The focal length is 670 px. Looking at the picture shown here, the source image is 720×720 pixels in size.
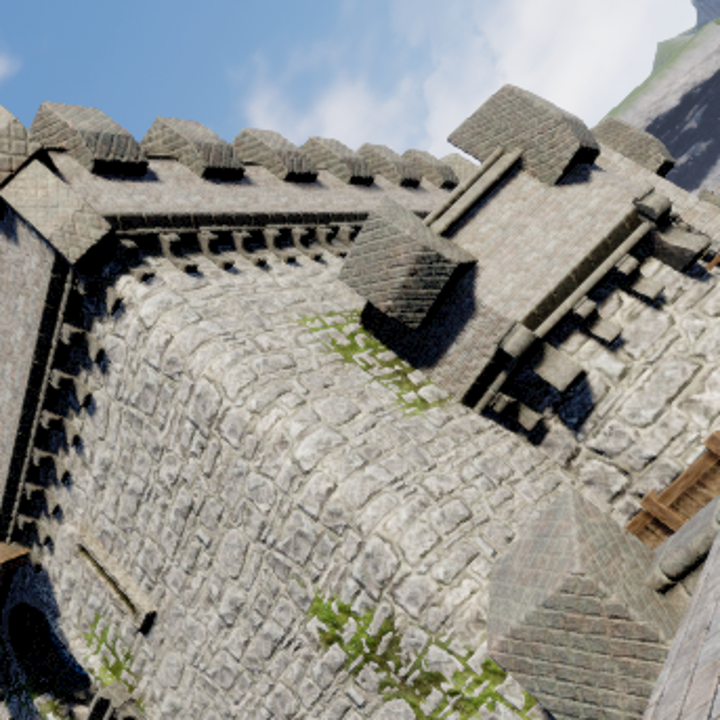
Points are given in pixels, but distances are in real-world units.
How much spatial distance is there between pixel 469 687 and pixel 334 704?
8.03 feet

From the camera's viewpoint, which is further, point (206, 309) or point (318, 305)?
point (318, 305)

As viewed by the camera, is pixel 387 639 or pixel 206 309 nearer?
pixel 387 639

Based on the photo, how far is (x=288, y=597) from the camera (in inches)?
397

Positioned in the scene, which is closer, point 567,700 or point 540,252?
point 567,700

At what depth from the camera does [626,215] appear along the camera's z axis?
13102 millimetres

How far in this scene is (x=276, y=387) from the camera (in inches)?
405

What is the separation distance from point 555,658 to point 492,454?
5786mm

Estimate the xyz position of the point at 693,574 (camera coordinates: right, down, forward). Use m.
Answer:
(2.78, 1.85, 6.03)

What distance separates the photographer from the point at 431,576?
29.0ft

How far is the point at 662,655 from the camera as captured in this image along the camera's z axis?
18.5 feet

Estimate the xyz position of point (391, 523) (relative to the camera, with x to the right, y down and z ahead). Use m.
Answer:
(0.41, 2.24, 9.13)

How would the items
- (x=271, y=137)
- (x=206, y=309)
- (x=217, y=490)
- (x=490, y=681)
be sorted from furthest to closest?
(x=271, y=137), (x=206, y=309), (x=217, y=490), (x=490, y=681)

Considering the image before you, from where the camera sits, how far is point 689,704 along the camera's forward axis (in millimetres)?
3005

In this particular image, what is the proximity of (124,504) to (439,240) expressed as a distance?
24.3 ft

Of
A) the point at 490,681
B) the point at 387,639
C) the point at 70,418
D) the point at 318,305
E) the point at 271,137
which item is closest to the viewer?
the point at 490,681

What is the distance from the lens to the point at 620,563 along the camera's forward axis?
247 inches

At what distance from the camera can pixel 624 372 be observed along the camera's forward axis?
12.3 meters

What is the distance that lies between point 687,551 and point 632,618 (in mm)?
749

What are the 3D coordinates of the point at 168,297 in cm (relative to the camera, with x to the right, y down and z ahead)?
(-319, -103, 1108)

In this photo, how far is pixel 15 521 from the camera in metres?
13.5

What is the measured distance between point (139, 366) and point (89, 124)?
5252 mm

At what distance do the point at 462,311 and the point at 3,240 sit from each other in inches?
327
